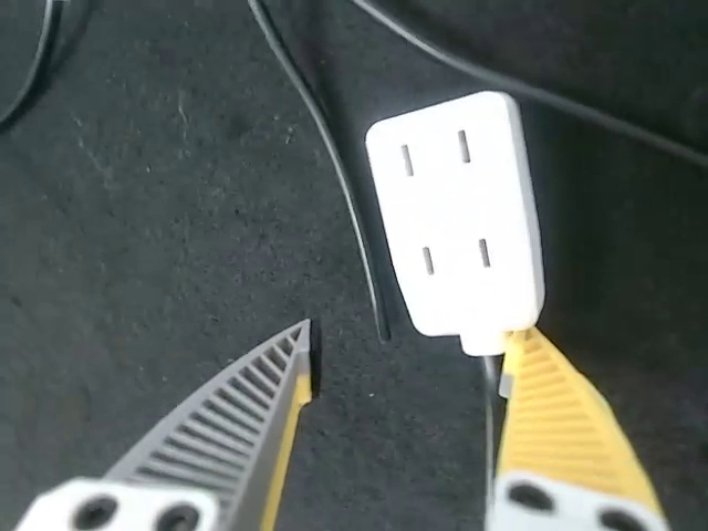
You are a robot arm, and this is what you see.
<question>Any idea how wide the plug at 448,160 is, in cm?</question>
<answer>3.0 centimeters</answer>
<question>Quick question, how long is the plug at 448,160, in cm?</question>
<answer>5.5 centimeters</answer>
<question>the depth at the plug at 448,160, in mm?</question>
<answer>102 millimeters</answer>
